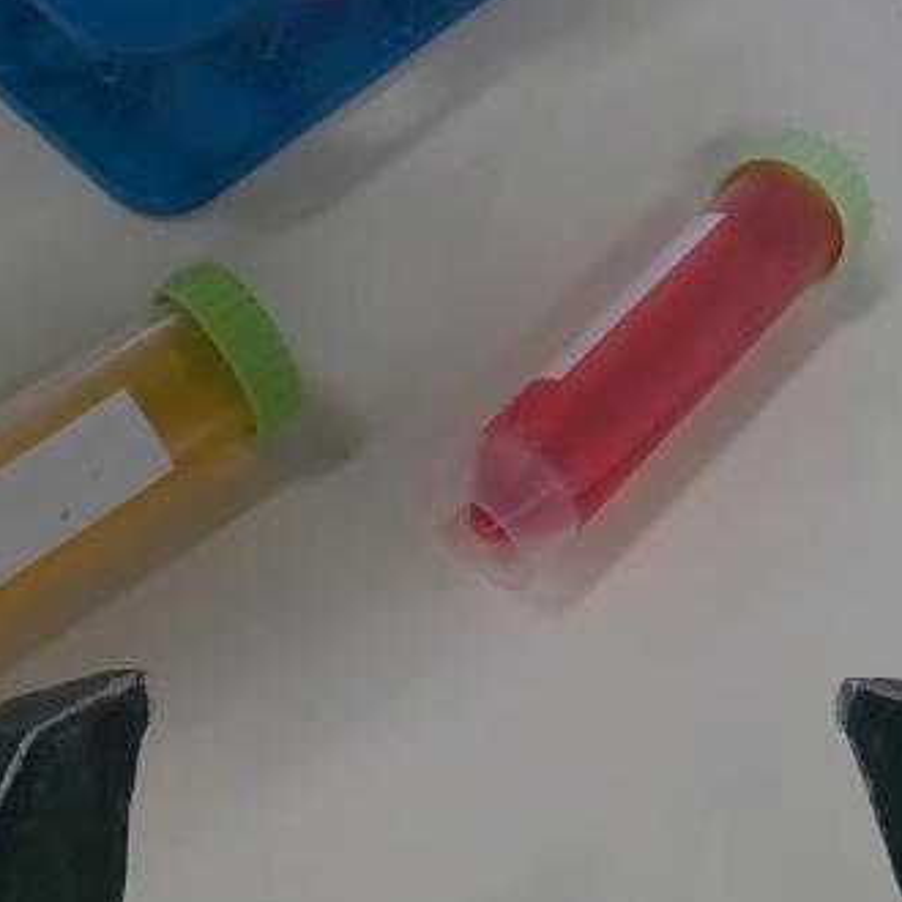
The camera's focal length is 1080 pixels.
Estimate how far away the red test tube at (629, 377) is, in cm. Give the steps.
Real size ~ 12.4 cm
Opposite edges: (463, 548), (845, 157)
Size in pixels = sqrt((845 - 463)**2 + (548 - 157)**2) = 547 px
Depth = focal length * real size / size in pixels = 1080 * 12.4 / 547 = 24.5 cm
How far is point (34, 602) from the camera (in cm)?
20.8
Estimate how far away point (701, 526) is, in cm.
23.6
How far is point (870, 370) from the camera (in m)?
0.257
